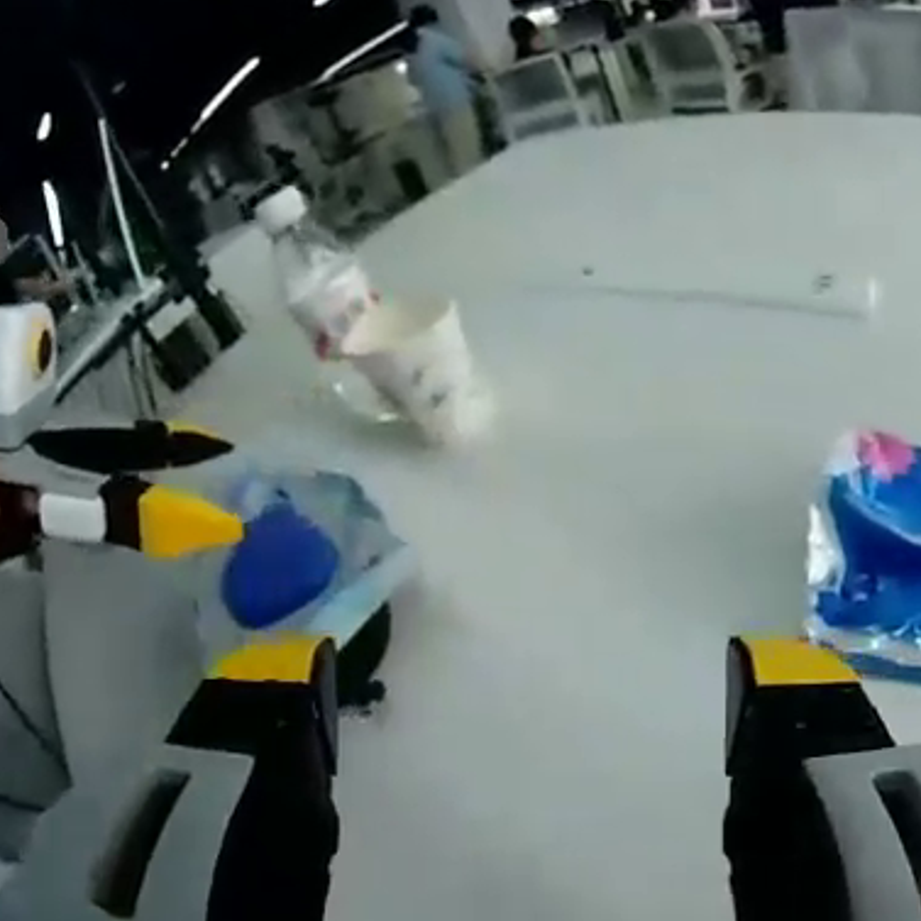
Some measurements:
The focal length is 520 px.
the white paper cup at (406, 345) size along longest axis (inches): 4.1
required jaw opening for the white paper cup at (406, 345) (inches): 2.3
